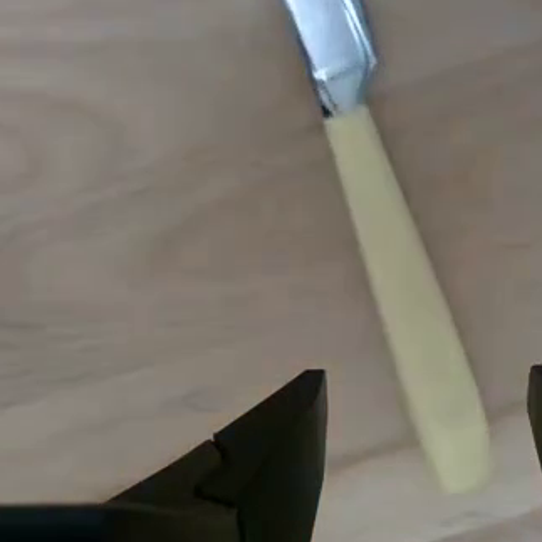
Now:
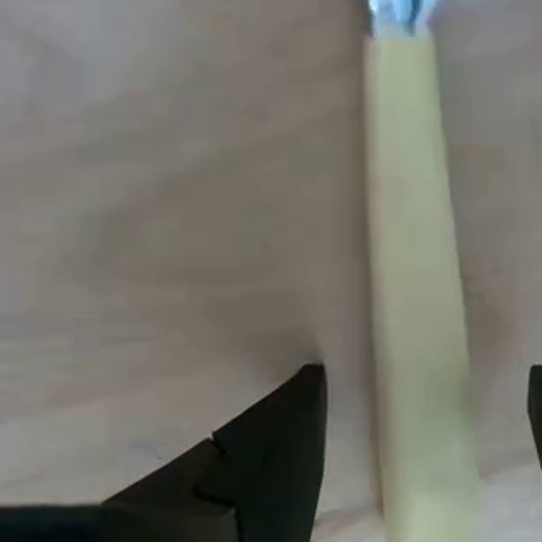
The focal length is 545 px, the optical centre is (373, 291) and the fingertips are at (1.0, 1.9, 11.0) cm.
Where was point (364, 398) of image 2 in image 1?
[384, 353]
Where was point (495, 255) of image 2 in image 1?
[460, 257]
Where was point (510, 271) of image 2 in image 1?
[473, 267]
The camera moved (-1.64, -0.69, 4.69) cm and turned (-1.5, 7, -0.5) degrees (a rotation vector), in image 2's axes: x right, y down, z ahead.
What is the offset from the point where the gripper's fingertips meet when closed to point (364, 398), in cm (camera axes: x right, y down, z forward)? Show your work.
In image 1: (384, 353)
Lens distortion: small
Without the rotation = (384, 353) rotated by (1.5, -7, 0.5) degrees = (317, 339)
Disparity in y = 339 - 398 = -59 px
Pixels from centre = 339 - 291 = 48 px
Depth = (focal length · move down - pixels from centre · move ahead) / disparity = (545 · (-0.69) - 48 · 4.69) / (-59) = (-376.05 - 225.12) / (-59) = -601.17 / (-59) = 10.2 cm
Right of the camera = (x - centre x) · depth / focal length = (364 - 373) · 10.2 / 545 = -0.2 cm
Down from the camera = (y - centre y) · depth / focal length = (398 - 291) · 10.2 / 545 = 2.0 cm
Offset = (right, down, depth) - fingertips = (-0.2, 2.0, 10.2) - (1.0, 1.9, 11.0) = (-1.2, 0.1, -0.8) cm
Is that point where the fingertips would close? yes
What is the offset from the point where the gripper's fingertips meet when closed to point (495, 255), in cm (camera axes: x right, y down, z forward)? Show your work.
In image 1: (460, 257)
Lens distortion: small
Without the rotation = (460, 257) rotated by (1.5, -7, 0.5) degrees = (393, 244)
Disparity in x = 393 - 495 = -102 px
Pixels from centre = 393 - 373 = 20 px
Depth = (focal length · move right - pixels from centre · move ahead) / disparity = (545 · (-1.64) - 20 · 4.69) / (-102) = (-893.8 - 93.8) / (-102) = -987.6 / (-102) = 9.7 cm
Right of the camera = (x - centre x) · depth / focal length = (495 - 373) · 9.7 / 545 = 2.2 cm
Down from the camera = (y - centre y) · depth / focal length = (255 - 291) · 9.7 / 545 = -0.6 cm
Offset = (right, down, depth) - fingertips = (2.2, -0.6, 9.7) - (1.0, 1.9, 11.0) = (1.2, -2.5, -1.3) cm
Is that point where the fingertips would close? no
